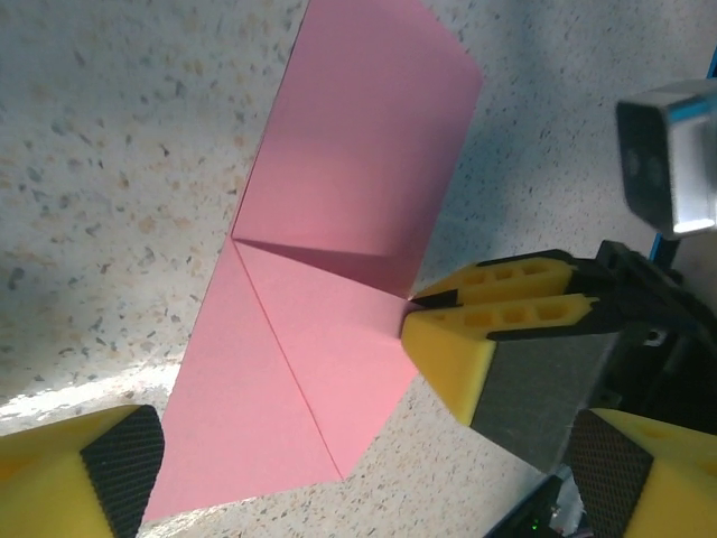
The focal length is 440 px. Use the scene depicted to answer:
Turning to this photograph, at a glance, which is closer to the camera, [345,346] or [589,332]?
[589,332]

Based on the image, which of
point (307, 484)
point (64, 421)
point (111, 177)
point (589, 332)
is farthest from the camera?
point (307, 484)

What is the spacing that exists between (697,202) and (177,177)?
0.471ft

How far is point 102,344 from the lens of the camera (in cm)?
10.9

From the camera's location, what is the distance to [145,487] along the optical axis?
8.9cm

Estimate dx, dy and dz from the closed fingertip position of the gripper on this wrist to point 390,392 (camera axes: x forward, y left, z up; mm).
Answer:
(107, -13, -23)

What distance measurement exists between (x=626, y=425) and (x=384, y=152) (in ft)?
0.382

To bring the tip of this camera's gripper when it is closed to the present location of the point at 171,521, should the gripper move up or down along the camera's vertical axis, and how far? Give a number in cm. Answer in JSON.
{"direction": "down", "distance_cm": 4.7}

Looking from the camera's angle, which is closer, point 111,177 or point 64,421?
point 64,421

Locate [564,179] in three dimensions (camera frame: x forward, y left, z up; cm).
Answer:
(28.7, -13.6, 5.9)

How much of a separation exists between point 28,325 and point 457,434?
24.3cm

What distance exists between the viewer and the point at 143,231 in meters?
0.109

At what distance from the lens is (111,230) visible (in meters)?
0.104

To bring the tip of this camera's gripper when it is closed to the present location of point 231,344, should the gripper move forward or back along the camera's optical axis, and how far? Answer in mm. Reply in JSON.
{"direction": "forward", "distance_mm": 44}

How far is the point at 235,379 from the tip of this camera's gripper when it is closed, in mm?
63

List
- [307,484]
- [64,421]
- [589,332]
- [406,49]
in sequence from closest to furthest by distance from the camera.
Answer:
[64,421]
[589,332]
[406,49]
[307,484]

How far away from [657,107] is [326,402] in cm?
15.0

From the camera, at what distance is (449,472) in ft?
0.930

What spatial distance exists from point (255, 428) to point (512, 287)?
0.106 meters

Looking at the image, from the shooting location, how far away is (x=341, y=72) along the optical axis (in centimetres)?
13.8

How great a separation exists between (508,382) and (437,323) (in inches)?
1.18

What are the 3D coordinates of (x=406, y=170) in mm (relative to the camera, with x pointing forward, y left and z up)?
(173, -19, 39)

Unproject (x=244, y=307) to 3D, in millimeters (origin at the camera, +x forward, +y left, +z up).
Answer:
(137, 36, -12)

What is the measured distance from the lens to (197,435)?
0.137 meters

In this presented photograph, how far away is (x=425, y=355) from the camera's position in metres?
0.158

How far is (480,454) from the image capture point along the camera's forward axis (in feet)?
1.030
